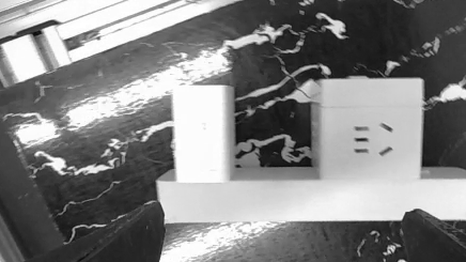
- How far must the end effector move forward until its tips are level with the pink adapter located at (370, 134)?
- approximately 85 mm
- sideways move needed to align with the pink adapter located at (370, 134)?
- right by 46 mm
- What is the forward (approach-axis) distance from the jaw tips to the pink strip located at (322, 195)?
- approximately 66 mm
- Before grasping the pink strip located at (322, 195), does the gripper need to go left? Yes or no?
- no
